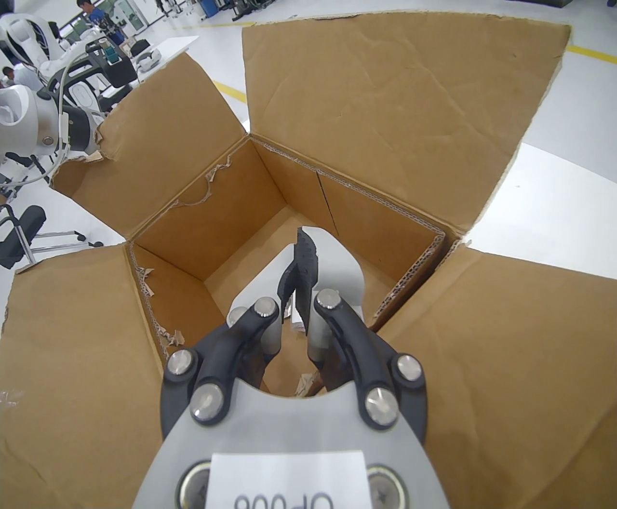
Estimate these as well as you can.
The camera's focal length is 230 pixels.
> Would you say the box near x=230, y=202 lies more than 90 centimeters from where the camera is? Answer in JSON.
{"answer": false}
> Which is nearer to the camera, would you say: the surface at x=190, y=147 or the surface at x=95, y=345? Answer in JSON.
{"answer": "surface at x=95, y=345"}
> If you measured from the camera, would the surface at x=298, y=173 or the surface at x=409, y=12 be closer? Answer in JSON.
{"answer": "surface at x=409, y=12"}
